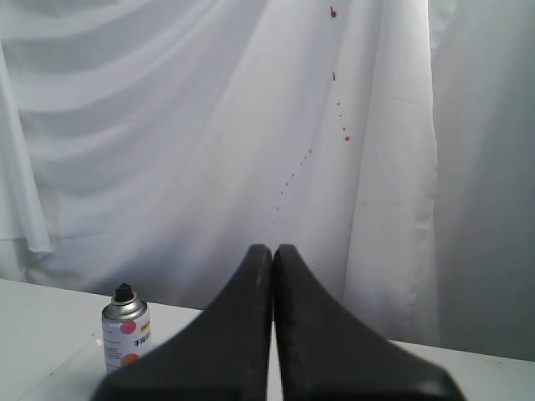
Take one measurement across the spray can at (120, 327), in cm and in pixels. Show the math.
Physical span ~ 5.5 cm
Opposite edges: (102, 329), (148, 325)
Span in the image = sqrt((148 - 102)**2 + (329 - 325)**2) = 46 px
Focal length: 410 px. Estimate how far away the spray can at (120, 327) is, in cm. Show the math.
Depth = focal length * physical span / span in the image = 410 * 5.5 / 46 = 49.0 cm
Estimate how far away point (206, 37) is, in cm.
77.5
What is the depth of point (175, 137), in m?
0.85
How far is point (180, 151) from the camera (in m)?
0.85
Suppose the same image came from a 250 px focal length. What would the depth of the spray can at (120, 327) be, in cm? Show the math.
Depth = focal length * physical span / span in the image = 250 * 5.5 / 46 = 29.9 cm
